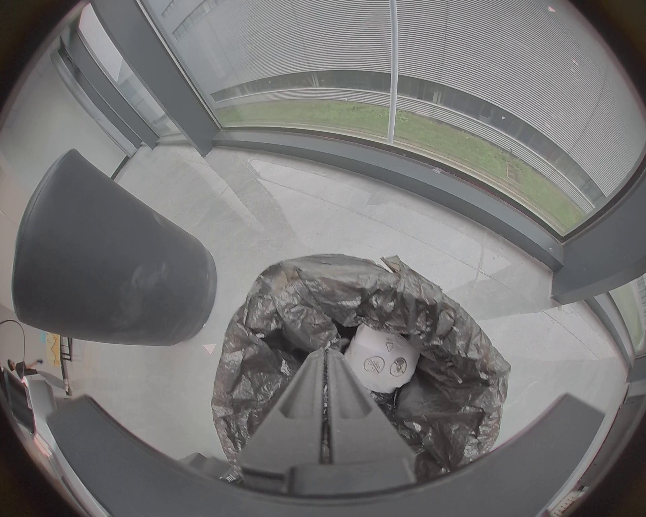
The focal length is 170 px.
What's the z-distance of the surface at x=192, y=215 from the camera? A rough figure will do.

556 millimetres

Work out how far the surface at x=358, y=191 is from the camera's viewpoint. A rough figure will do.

438 millimetres

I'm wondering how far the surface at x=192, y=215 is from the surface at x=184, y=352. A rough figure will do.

472 millimetres

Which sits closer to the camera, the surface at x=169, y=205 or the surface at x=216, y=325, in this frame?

The surface at x=216, y=325

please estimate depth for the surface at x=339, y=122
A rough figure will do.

426 millimetres

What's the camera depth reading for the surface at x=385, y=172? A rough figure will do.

403 millimetres

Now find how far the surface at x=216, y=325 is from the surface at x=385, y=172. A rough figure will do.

576 millimetres

